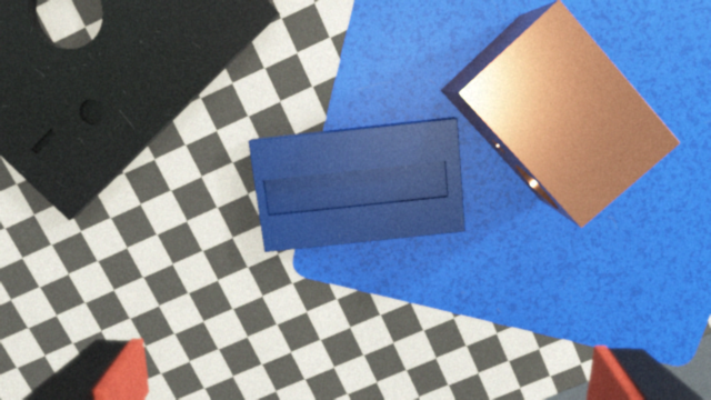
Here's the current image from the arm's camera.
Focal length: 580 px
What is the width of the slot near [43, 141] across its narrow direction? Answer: Approx. 0.2 in
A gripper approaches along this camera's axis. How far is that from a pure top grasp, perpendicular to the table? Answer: Approx. 12 deg
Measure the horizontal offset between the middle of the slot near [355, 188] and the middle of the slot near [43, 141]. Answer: Approx. 7.4 in
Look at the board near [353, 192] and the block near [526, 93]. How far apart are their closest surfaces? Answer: Approx. 0.2 in
